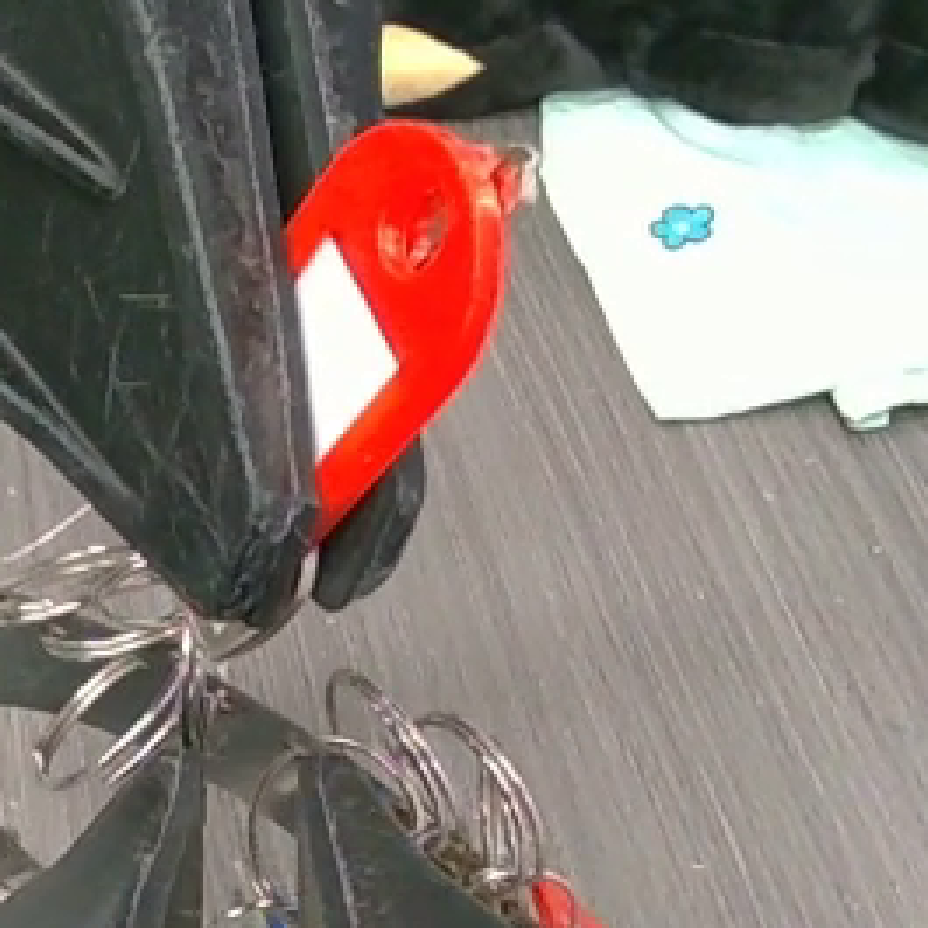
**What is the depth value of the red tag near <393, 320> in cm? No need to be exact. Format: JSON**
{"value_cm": 10}

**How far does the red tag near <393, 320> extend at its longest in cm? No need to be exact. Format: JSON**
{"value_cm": 3}

